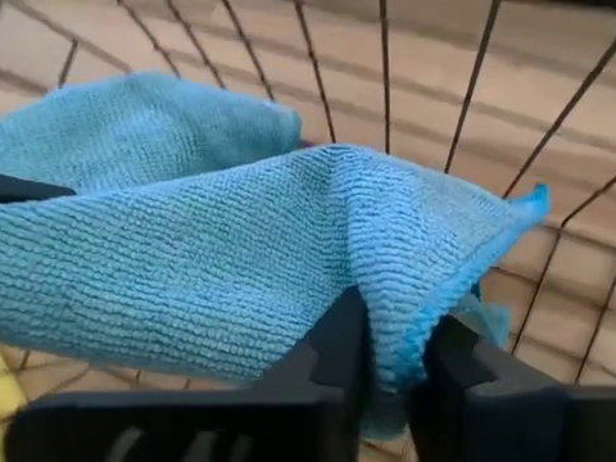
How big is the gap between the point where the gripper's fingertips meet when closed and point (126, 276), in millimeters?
66

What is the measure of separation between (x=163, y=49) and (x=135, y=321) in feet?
0.625

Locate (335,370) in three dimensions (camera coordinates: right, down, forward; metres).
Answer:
(0.004, 0.021, 0.063)

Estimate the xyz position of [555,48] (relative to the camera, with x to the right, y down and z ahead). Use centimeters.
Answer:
(11.8, -8.8, 18.9)

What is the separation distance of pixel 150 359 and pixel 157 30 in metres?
0.207

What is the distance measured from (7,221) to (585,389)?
4.91 inches

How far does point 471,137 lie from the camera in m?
0.196

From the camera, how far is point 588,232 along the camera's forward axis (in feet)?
0.589

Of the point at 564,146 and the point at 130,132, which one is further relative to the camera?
the point at 564,146

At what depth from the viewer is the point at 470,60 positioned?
0.199 m

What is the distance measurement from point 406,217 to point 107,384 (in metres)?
0.216

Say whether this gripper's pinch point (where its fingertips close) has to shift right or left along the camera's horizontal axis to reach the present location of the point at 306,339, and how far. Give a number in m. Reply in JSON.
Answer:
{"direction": "left", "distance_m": 0.020}

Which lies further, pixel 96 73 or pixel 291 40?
pixel 96 73

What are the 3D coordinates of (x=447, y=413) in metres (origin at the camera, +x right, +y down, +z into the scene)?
(0.022, 0.029, 0.065)

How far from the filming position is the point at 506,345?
18.5 cm

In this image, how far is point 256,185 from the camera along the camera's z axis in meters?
0.119

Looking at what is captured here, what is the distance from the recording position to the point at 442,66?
0.665ft

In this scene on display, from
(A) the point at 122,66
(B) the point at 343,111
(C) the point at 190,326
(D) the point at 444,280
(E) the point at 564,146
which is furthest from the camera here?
(A) the point at 122,66

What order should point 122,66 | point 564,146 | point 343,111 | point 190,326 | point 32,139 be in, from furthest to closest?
point 122,66 → point 343,111 → point 564,146 → point 32,139 → point 190,326

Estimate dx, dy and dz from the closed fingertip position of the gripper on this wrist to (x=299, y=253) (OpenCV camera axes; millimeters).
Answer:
(-22, -13, 7)

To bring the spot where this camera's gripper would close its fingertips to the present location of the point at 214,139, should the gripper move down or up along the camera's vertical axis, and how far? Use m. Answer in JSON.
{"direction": "up", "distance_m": 0.053}

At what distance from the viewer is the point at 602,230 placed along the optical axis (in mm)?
178

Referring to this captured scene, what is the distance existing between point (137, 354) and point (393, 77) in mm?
172

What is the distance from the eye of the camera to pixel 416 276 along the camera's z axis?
8.3 centimetres

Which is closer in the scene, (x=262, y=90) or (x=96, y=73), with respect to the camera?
(x=262, y=90)

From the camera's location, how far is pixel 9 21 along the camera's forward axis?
0.274 metres
